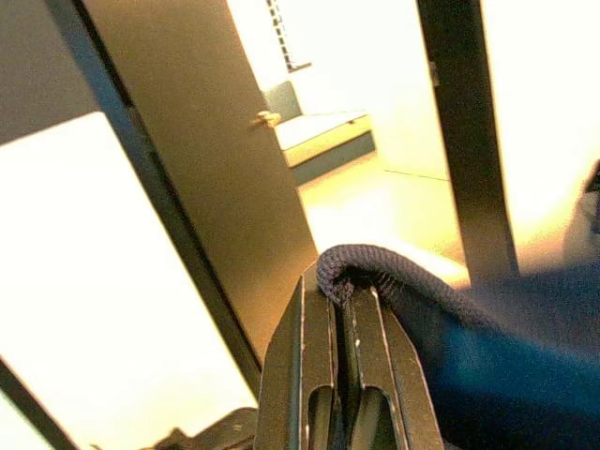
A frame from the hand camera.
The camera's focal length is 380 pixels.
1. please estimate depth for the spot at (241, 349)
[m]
around 0.830 metres
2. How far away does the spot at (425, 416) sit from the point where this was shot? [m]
around 0.063 metres
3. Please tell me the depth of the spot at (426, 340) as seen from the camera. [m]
around 0.090 metres
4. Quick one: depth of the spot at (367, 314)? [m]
around 0.079 metres
